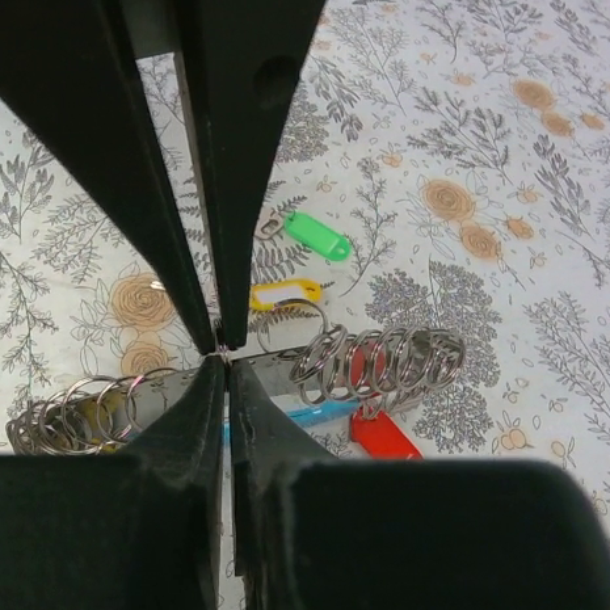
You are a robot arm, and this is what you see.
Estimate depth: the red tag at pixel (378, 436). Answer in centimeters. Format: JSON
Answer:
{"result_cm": 27.1}
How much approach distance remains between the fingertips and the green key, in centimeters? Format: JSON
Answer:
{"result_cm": 17.5}
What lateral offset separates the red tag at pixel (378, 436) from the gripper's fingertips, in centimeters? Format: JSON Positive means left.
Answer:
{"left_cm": -7.9}
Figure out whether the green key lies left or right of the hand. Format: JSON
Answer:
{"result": "right"}
